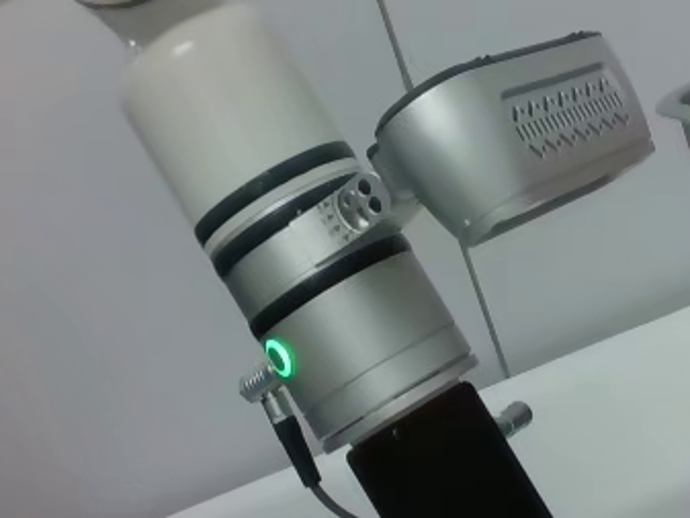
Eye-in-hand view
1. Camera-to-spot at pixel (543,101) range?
39.8 cm
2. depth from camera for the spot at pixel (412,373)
37.5 cm
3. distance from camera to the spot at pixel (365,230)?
38.3 cm
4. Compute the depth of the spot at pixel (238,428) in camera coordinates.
78.5 cm
